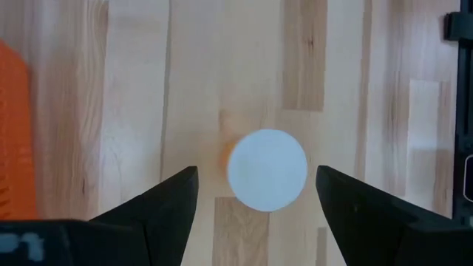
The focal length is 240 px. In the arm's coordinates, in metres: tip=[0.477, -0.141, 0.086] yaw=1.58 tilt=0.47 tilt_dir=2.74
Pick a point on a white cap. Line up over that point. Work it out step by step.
White cap: at (267, 168)
Going straight down, the gripper lands at: (250, 173)
Offset right in the picture ≈ 0.010 m
Offset up in the picture ≈ 0.003 m
Picture right, in the arm's axes = (cos(yaw), sin(yaw)) = (cos(1.58), sin(1.58)) = (-0.009, 1.000)
Picture up, in the arm's axes = (-sin(yaw), cos(yaw)) = (-1.000, -0.009)
Move = offset right · picture right + offset up · picture up = 0.010 · (-0.009, 1.000) + 0.003 · (-1.000, -0.009) = (-0.003, 0.010) m
Target = tip + move = (0.477, -0.141) + (-0.003, 0.010) = (0.474, -0.131) m
Length of the move = √((-0.003)² + 0.010²) = 0.010 m
Lined up before the move (within 0.02 m)? 0.010 < 0.02, so yes
